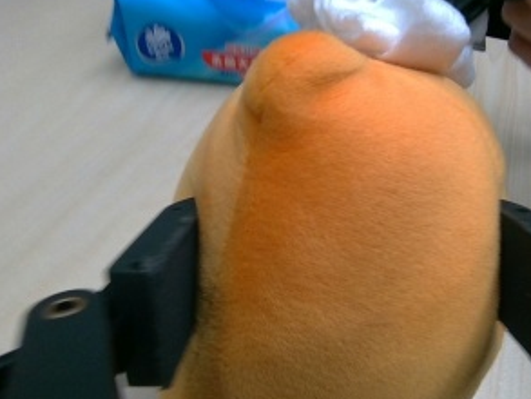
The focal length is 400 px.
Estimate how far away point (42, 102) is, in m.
0.280
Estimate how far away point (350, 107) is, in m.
0.073
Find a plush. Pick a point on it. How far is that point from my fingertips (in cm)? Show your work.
Where the fingertips would meet: at (341, 220), depth ~ 11.4 cm
Plush: at (341, 178), depth ~ 7.1 cm
Ahead = object depth - fingertip depth = 7.1 - 11.4 = -4.3 cm
Right of the fingertips ~ -0.4 cm
Down from the fingertips ~ -1.0 cm
Straight-line distance = sqrt(ahead**2 + right**2 + down**2) = sqrt((-4.3)**2 + (-0.4)**2 + (-1.0)**2) = 4.4 cm
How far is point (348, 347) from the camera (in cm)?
6.5
